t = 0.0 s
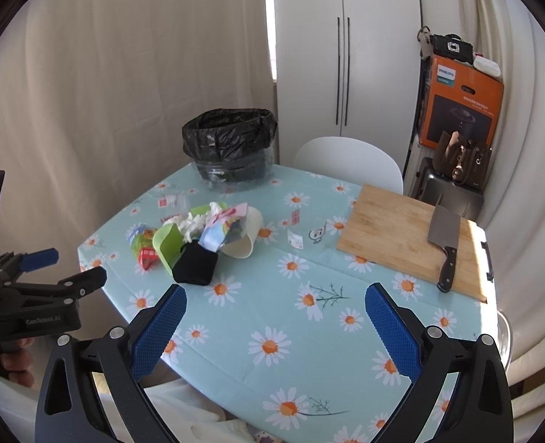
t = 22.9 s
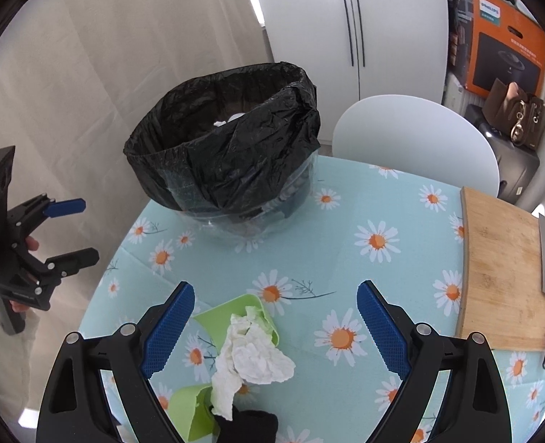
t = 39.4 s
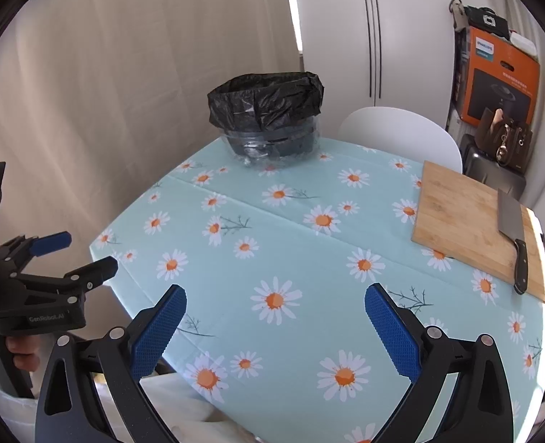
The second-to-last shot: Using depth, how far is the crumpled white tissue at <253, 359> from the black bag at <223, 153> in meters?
0.173 m
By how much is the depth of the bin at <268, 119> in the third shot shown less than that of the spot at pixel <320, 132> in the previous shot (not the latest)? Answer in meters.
1.068 m
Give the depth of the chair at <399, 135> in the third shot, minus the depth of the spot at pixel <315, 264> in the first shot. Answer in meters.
0.135 m
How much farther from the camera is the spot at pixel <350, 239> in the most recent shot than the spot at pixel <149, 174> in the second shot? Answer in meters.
0.130 m
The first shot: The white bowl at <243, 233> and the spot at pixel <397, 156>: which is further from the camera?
the spot at pixel <397, 156>
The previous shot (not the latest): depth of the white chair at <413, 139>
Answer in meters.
0.372 m
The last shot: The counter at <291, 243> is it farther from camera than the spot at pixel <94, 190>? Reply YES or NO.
NO
